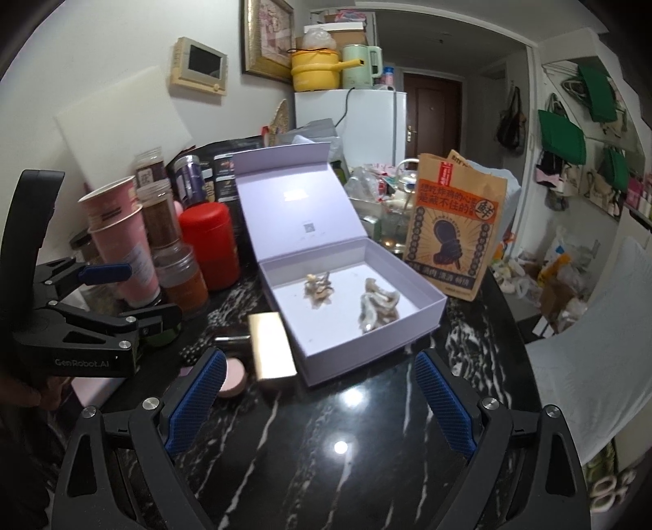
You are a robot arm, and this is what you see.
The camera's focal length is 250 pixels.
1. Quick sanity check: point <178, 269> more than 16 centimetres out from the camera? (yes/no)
Yes
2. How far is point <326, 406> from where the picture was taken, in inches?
10.6 inches
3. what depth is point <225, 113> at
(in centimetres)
64.9 centimetres
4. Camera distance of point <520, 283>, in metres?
1.510 metres
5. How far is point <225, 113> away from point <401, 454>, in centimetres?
94.0 centimetres
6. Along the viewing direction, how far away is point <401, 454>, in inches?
8.3 inches
